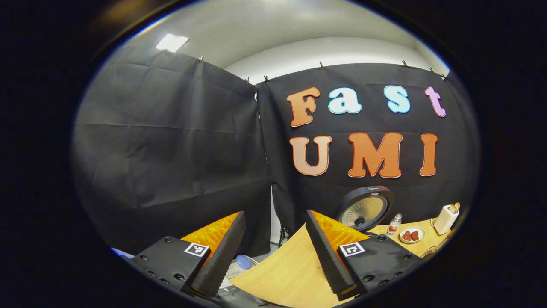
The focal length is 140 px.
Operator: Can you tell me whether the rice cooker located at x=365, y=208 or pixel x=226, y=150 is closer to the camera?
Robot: The rice cooker located at x=365, y=208
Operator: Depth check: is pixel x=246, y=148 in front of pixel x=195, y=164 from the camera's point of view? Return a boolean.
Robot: False
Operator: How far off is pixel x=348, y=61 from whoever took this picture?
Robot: 725mm
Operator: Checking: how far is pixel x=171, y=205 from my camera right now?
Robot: 464mm
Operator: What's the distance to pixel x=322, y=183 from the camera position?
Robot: 922mm
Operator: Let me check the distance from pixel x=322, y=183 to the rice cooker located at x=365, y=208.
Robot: 546mm
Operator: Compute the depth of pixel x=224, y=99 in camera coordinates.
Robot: 851mm
